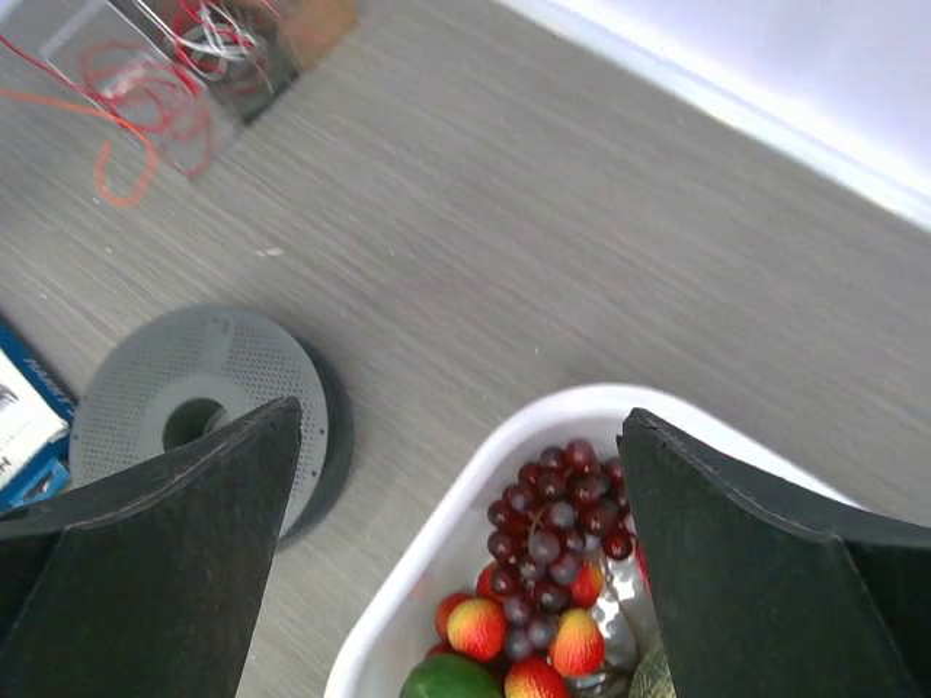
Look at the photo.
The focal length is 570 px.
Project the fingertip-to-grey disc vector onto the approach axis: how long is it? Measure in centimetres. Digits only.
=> 18.2
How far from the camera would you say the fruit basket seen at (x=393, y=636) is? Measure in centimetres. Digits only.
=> 32.9
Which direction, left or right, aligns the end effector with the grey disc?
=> left
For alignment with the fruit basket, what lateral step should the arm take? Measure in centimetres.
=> 4.0 left
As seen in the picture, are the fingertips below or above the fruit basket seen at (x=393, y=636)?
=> above
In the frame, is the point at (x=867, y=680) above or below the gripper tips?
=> below
